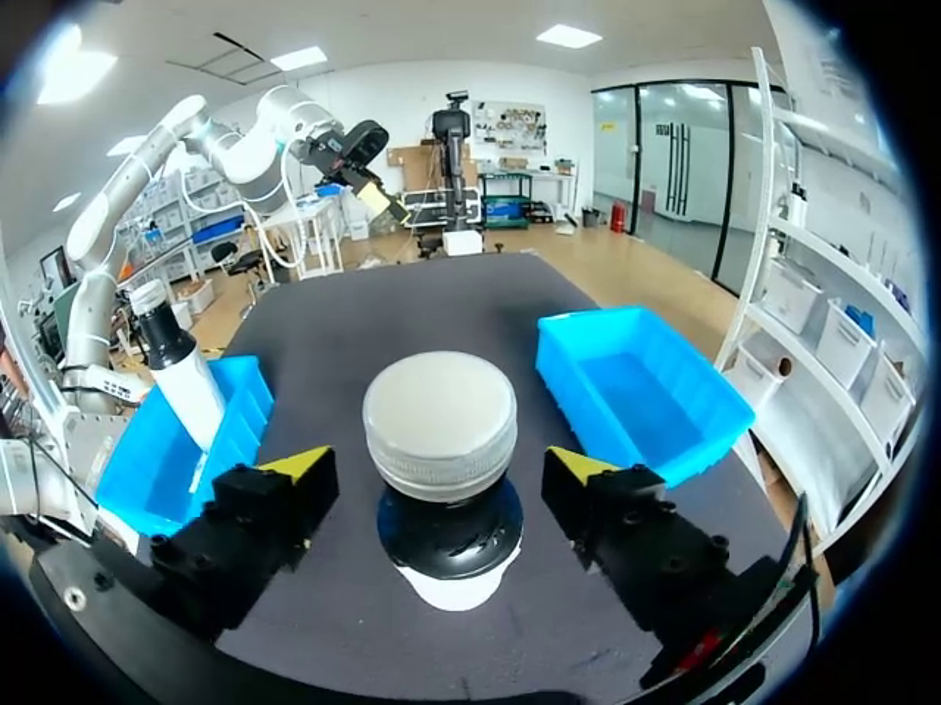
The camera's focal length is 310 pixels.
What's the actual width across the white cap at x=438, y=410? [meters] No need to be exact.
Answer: approximately 0.04 meters
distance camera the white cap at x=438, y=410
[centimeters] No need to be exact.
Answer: approximately 8 centimeters
